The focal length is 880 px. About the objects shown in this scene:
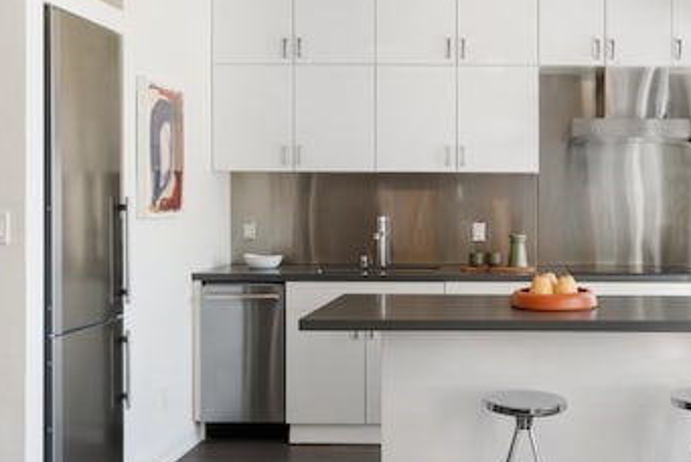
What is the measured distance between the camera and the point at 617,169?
213 inches

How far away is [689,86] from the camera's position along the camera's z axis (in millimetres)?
5200

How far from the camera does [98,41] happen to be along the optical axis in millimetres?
3833

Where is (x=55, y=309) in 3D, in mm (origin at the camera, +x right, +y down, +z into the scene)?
(-1094, 296, 3548)

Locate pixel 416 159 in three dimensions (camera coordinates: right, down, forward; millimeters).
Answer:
(421, -426, 5195)

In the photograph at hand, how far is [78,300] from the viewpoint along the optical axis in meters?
3.70

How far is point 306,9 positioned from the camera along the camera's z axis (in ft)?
17.2

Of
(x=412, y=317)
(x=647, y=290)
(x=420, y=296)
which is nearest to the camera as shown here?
(x=412, y=317)

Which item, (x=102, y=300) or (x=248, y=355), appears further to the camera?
(x=248, y=355)

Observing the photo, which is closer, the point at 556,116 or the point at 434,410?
the point at 434,410

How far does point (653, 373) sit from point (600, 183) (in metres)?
2.43

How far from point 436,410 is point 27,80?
6.33 ft

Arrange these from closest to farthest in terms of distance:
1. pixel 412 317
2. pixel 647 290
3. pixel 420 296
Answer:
pixel 412 317
pixel 420 296
pixel 647 290

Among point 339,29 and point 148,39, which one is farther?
point 339,29

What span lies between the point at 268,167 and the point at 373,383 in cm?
142

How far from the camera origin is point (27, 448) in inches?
134

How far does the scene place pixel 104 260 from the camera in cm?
389

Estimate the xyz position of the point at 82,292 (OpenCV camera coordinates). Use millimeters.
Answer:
(-1048, 246, 3724)

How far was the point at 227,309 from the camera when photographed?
16.6 feet

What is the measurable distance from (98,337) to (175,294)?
924 mm

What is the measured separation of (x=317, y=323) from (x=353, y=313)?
0.74 feet

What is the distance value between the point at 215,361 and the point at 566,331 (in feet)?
8.55

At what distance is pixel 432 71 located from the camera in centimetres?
514
